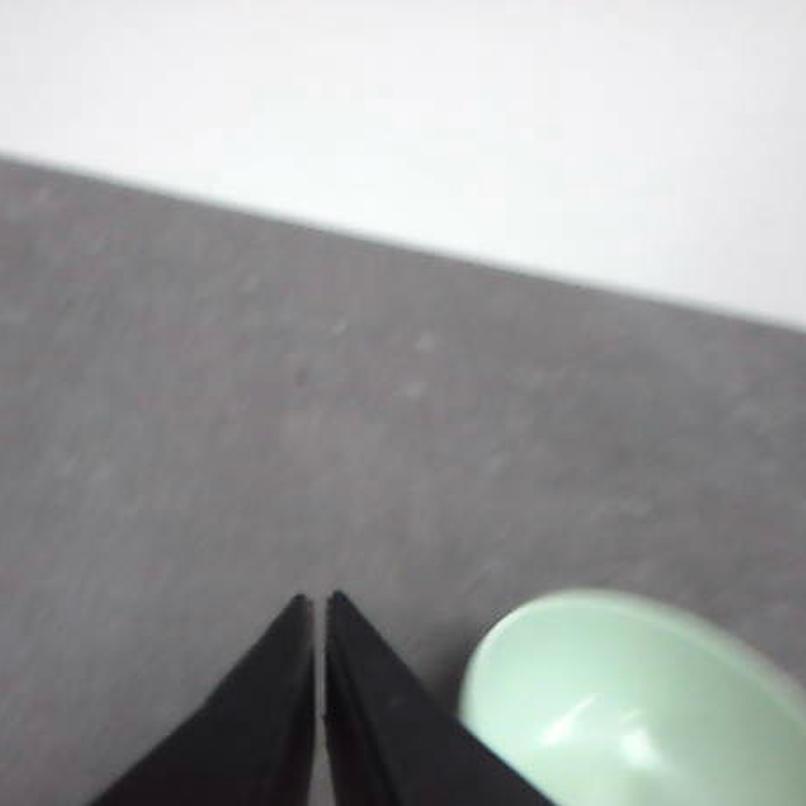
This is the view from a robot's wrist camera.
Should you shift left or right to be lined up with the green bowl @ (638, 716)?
Right.
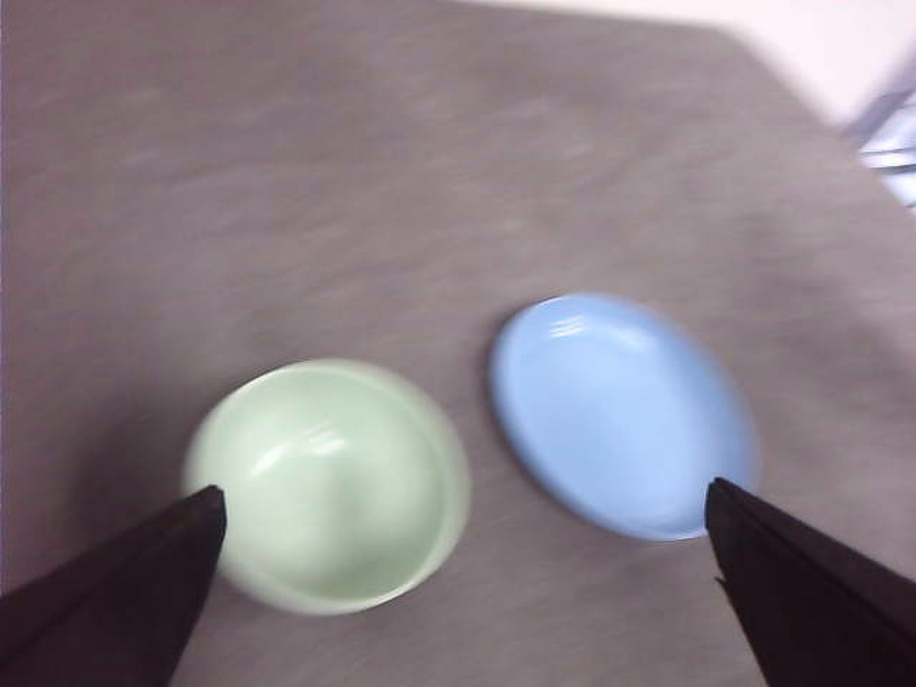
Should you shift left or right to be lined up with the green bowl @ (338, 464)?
Left.
